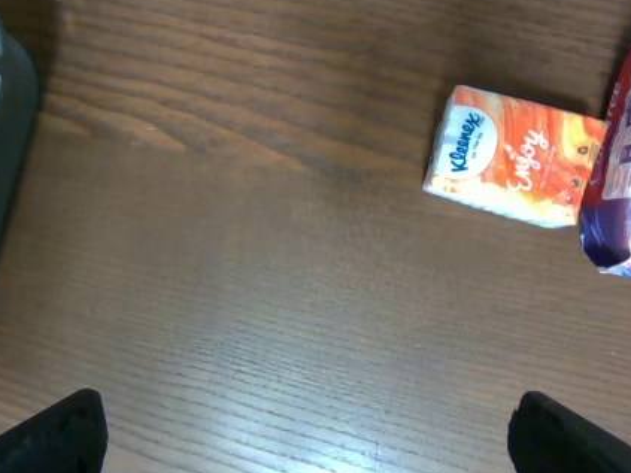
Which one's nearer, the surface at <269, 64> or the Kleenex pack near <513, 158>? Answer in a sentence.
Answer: Comparing the surface at <269, 64> with the Kleenex pack near <513, 158>, the nearer to the camera is the Kleenex pack near <513, 158>.
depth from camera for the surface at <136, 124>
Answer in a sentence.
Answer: From the lens, the surface at <136, 124> is about 28.3 cm away.
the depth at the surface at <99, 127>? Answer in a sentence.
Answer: In camera coordinates, the surface at <99, 127> has a depth of 28.5 cm.
